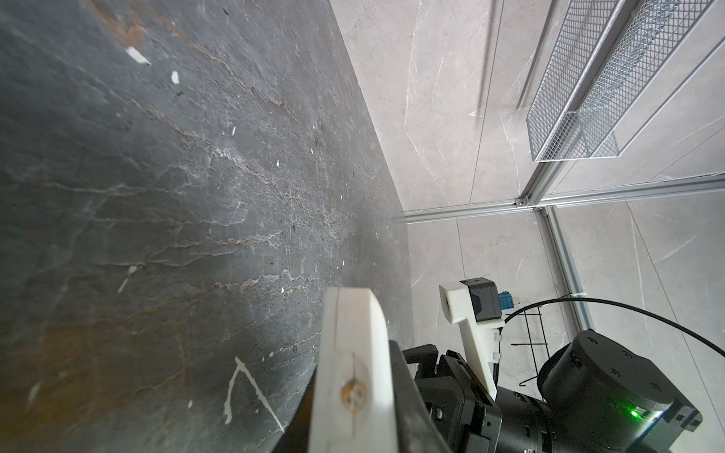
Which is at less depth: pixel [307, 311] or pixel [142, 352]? That's pixel [142, 352].
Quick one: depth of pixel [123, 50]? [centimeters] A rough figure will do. Close to 9 centimetres.
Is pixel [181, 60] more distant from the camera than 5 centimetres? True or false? true
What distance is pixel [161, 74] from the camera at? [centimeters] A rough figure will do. 10 centimetres or so.
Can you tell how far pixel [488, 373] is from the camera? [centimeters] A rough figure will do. 21 centimetres from the camera.
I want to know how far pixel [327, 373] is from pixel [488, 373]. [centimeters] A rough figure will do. Approximately 21 centimetres.
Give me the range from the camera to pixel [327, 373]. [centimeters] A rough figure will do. I'd say 6 centimetres.
